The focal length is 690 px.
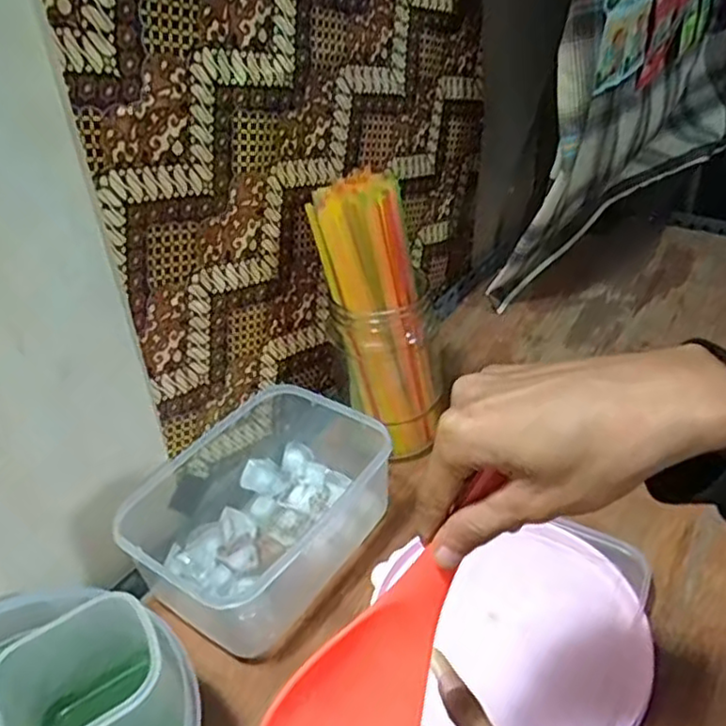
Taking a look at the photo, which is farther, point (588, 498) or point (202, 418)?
point (202, 418)

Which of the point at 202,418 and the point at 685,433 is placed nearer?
the point at 685,433

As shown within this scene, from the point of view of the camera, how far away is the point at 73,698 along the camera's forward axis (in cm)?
40.4

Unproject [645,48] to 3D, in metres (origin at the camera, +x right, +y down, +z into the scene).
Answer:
(0.311, -0.346, 0.754)

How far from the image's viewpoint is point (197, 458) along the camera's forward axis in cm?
57.4

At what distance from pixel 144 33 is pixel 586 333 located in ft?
1.775

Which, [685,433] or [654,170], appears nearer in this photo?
[685,433]

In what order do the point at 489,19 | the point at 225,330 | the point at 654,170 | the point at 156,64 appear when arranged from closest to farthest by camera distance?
1. the point at 156,64
2. the point at 225,330
3. the point at 489,19
4. the point at 654,170

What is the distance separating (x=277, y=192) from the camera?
1.811 feet

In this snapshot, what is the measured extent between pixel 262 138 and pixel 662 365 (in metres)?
0.363

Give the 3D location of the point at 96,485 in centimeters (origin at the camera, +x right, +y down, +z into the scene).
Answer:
(-19.3, 8.9, 49.7)

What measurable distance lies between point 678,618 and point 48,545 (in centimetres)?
44.8

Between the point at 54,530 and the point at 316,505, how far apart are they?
0.200 m

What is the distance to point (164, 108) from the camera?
441mm

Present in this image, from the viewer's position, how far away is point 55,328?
0.435 m

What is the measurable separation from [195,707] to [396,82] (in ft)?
1.718

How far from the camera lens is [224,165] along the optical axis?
49.8cm

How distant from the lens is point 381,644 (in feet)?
1.027

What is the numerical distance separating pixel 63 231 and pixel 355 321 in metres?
0.231

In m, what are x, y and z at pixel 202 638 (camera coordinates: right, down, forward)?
(-0.117, 0.200, 0.499)

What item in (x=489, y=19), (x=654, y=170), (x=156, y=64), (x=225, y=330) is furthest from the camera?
(x=654, y=170)

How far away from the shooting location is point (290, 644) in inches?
20.11

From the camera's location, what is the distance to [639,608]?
18.92 inches
